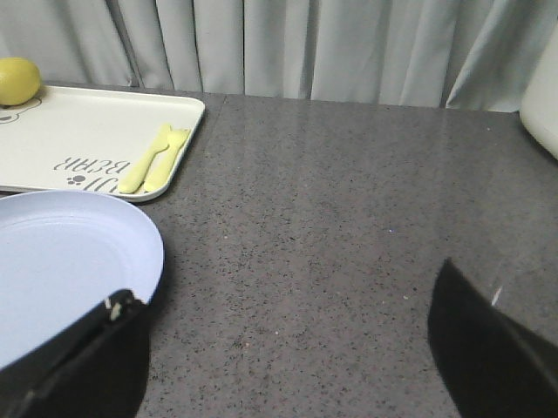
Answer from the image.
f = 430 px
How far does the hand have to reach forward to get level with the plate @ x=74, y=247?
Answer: ~26.7 cm
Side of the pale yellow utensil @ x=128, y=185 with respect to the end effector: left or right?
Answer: left
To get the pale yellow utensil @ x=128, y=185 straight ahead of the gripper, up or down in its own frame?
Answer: down
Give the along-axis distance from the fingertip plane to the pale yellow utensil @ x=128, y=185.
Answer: ~36.5 cm
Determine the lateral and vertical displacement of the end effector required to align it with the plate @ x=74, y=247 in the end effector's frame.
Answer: left by 19.5 cm and down by 11.5 cm
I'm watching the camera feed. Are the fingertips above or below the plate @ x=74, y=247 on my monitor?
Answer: below
